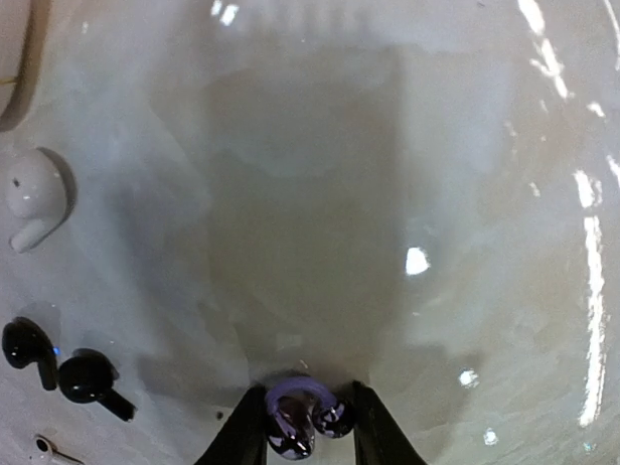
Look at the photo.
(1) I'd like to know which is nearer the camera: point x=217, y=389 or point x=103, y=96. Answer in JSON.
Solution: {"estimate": "point x=103, y=96"}
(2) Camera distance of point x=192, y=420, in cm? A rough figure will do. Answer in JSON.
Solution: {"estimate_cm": 10}
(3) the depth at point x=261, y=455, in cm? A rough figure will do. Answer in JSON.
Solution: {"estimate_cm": 9}
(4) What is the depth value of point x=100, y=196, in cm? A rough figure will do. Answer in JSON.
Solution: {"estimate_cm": 7}
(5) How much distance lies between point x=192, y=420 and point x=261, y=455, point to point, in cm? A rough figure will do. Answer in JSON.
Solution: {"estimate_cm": 3}
